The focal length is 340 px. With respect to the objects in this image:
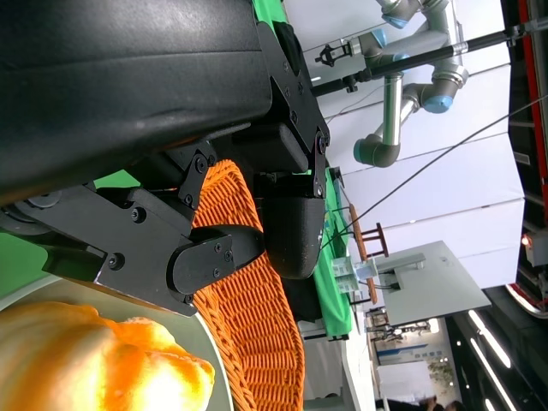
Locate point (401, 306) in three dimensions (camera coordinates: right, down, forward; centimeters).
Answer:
(45.1, 37.2, 124.7)

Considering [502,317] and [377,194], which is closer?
[377,194]

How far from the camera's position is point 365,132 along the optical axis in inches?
72.34

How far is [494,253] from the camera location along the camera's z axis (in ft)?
6.584

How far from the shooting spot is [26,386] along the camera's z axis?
109mm

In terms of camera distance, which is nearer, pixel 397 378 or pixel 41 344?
pixel 41 344

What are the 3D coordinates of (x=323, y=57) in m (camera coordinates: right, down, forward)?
(0.169, -0.577, 1.307)

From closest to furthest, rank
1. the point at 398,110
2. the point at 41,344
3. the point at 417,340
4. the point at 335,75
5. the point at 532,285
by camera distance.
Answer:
the point at 41,344 → the point at 398,110 → the point at 335,75 → the point at 532,285 → the point at 417,340

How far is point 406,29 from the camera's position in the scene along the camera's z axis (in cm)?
149.4

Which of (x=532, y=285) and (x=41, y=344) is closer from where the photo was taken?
(x=41, y=344)

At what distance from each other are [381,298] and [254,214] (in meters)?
1.287

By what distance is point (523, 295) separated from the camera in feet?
13.955

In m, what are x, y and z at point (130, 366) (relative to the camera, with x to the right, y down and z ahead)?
(-0.056, 0.060, 0.124)

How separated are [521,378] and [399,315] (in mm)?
4710

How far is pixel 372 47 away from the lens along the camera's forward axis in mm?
1259

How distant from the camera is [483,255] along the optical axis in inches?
79.37

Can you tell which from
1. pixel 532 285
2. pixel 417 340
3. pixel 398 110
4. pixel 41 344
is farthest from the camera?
pixel 417 340

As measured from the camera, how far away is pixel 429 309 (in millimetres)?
1178

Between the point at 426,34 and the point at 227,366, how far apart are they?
158.4cm

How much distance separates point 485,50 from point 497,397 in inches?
197.47

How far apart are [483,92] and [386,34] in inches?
23.68

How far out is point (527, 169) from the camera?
4.030 metres

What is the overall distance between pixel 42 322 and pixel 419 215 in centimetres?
200.5
